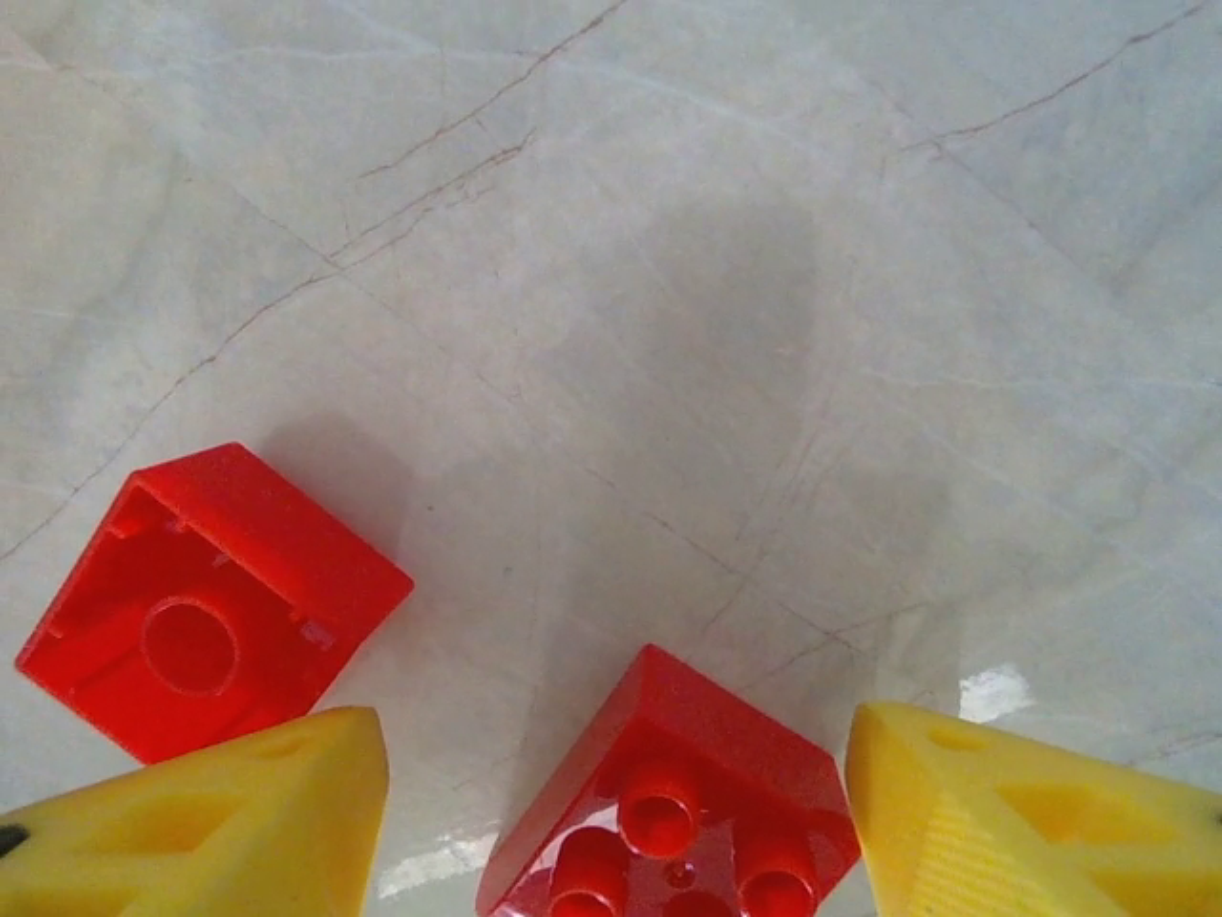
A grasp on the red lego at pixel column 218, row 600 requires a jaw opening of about 0.03 m.
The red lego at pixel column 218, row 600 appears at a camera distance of 0.09 m.
